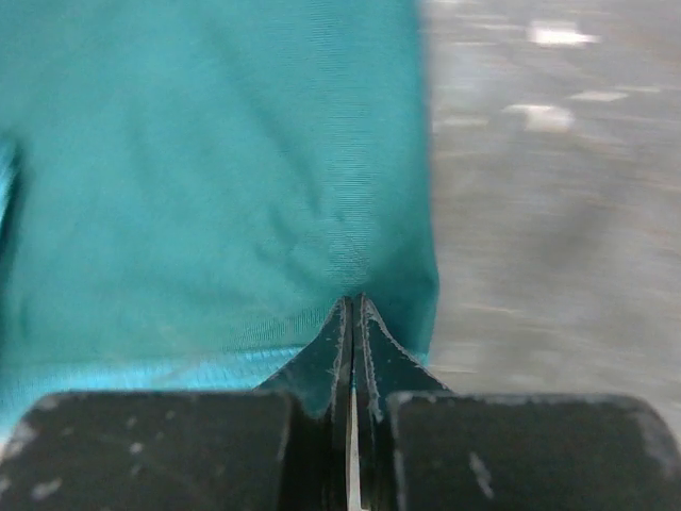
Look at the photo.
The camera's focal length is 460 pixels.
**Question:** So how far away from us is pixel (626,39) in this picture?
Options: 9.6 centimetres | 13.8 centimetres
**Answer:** 13.8 centimetres

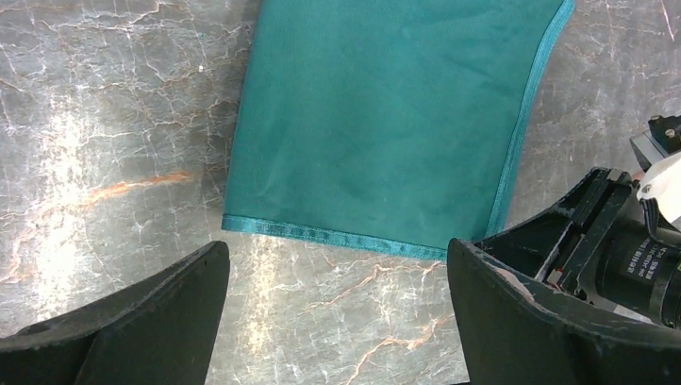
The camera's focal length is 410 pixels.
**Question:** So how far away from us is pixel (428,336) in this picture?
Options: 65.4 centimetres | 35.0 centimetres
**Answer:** 35.0 centimetres

